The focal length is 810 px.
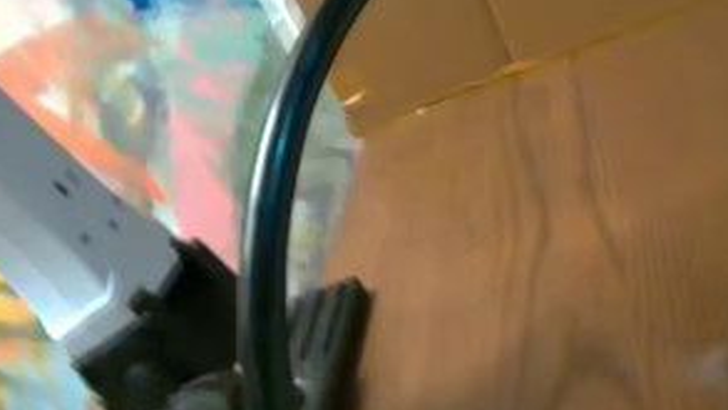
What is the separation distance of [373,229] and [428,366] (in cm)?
23.1

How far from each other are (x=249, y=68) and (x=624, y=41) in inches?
17.22

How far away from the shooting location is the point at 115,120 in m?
1.047

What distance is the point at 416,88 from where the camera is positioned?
949 mm

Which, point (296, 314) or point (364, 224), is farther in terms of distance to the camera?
point (364, 224)

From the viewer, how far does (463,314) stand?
0.571 meters

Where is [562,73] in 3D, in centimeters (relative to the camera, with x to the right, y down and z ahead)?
(21.6, -14.2, 85.1)

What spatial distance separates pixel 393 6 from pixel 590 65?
23.1 cm

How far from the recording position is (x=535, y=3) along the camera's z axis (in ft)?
2.860

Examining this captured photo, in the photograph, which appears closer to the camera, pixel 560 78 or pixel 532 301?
pixel 532 301

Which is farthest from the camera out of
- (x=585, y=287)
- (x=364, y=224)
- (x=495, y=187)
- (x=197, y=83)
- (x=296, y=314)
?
(x=197, y=83)

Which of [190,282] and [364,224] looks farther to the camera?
[364,224]

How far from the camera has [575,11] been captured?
0.868 metres

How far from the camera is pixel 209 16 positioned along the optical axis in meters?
0.956

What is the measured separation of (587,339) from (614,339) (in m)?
0.018

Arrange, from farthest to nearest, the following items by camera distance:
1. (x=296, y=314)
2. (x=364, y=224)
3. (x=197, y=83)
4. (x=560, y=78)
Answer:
(x=197, y=83), (x=560, y=78), (x=364, y=224), (x=296, y=314)

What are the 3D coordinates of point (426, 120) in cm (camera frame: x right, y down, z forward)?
(7.4, -9.7, 91.7)

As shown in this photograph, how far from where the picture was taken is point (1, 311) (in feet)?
4.150

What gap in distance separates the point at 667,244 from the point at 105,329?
0.348 meters

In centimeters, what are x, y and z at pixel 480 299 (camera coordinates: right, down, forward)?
(8.6, 6.8, 57.8)

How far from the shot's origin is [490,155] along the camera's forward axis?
76.5cm

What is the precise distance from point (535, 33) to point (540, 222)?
0.339m

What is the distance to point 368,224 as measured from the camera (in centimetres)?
76.5
